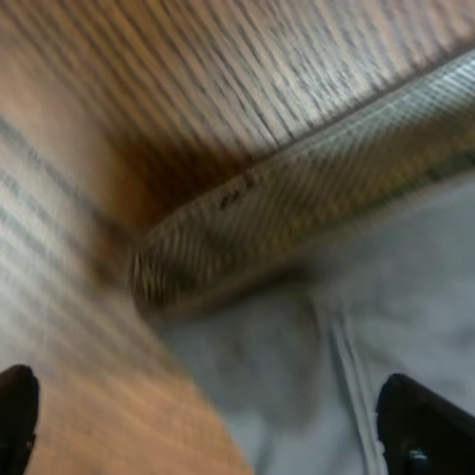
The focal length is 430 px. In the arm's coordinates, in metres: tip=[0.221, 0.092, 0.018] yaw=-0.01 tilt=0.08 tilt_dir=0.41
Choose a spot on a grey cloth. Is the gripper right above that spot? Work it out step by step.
Grey cloth: at (466, 294)
Going straight down, the gripper lands at: (200, 313)
Offset right in the image ≈ 0.079 m
Offset up in the image ≈ 0.004 m
Image right, in the arm's axes = (cos(yaw), sin(yaw)) = (cos(-0.01), sin(-0.01)) = (1.000, -0.010)
Image up, in the arm's axes = (-sin(yaw), cos(yaw)) = (0.010, 1.000)
Move = offset right × image right + offset up × image up = 0.079 × (1.000, -0.010) + 0.004 × (0.010, 1.000) = (0.079, 0.003) m
Target = tip + move = (0.221, 0.092) + (0.079, 0.003) = (0.300, 0.095) m
Distance to move = √(0.079² + 0.003²) = 0.079 m
Lined up (within 0.02 m)? 0.079 ≥ 0.02, so no
